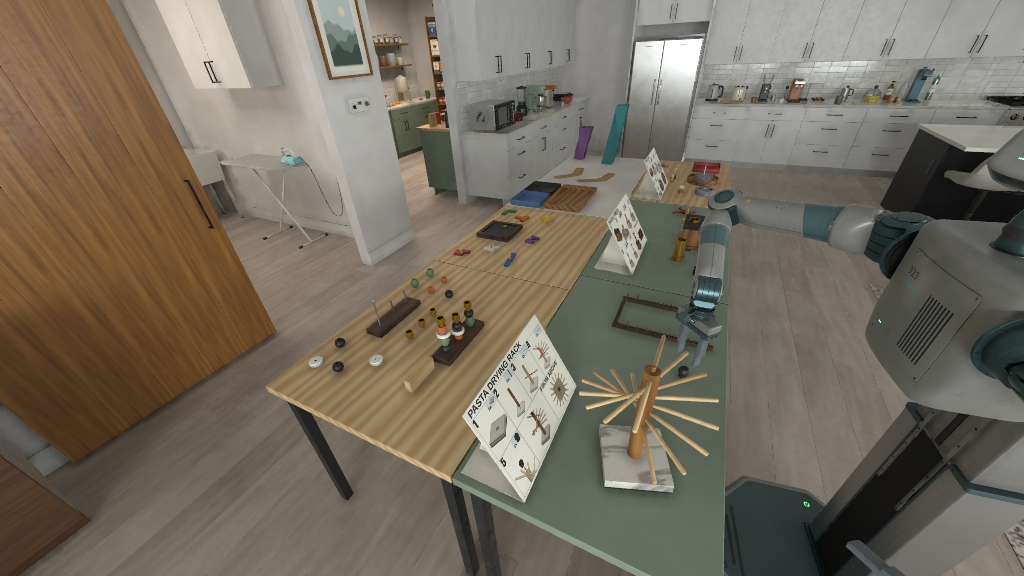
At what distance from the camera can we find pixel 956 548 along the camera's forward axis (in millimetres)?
873

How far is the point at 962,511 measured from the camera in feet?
2.660

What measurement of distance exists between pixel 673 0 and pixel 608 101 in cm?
171.0

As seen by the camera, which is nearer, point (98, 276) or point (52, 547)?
point (52, 547)

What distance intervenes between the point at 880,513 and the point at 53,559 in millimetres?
3085

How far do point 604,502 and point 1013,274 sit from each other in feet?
2.833

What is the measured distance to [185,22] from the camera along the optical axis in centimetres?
322.9

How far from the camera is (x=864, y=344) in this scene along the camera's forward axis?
2.437 m

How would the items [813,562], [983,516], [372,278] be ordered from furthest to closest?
[372,278] > [813,562] > [983,516]

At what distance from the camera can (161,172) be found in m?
2.033

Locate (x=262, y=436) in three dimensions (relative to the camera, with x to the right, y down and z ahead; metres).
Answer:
(-1.393, 0.829, 2.059)

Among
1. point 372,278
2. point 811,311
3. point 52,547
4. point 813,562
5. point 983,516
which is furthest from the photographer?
point 372,278

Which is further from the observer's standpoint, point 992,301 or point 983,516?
point 983,516

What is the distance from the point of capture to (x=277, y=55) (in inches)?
133.25

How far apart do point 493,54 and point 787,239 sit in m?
3.736

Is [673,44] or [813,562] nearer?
[813,562]

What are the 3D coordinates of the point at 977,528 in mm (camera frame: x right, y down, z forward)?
(1039, 537, 824)

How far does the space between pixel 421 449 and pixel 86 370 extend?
7.008 feet

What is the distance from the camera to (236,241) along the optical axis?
430.9cm

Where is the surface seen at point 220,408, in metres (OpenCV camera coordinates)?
(-1.770, 0.732, 2.240)

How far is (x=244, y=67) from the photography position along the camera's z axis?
3.204m

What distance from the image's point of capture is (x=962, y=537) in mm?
850

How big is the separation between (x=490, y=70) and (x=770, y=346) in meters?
3.923
